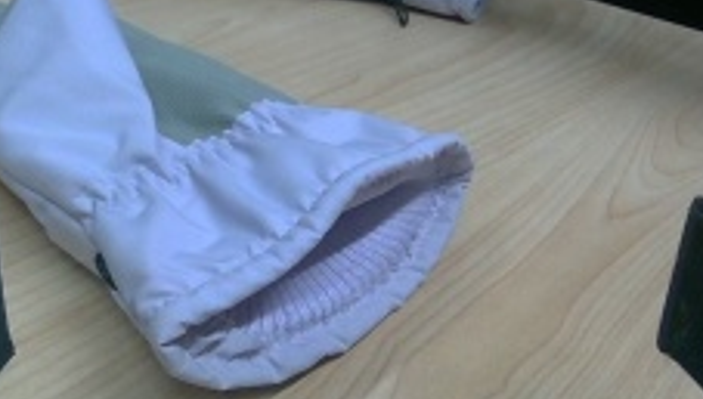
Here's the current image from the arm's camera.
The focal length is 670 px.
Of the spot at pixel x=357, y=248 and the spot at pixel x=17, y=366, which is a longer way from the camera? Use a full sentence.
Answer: Of the spot at pixel x=357, y=248 and the spot at pixel x=17, y=366, the one sitting further away is the spot at pixel x=357, y=248.
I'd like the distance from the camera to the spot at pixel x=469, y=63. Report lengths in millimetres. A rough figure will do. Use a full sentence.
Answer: The spot at pixel x=469, y=63 sits 352 mm from the camera.
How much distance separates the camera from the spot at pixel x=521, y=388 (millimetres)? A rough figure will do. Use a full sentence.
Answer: In camera coordinates, the spot at pixel x=521, y=388 has a depth of 176 mm.
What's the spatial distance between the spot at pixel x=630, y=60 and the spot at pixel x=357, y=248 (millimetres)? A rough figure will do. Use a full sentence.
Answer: The real-world distance between the spot at pixel x=630, y=60 and the spot at pixel x=357, y=248 is approximately 252 mm.
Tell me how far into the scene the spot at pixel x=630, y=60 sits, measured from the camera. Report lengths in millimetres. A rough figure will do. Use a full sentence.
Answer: The distance from the camera to the spot at pixel x=630, y=60 is 376 mm.
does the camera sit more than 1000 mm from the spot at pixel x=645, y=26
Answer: No
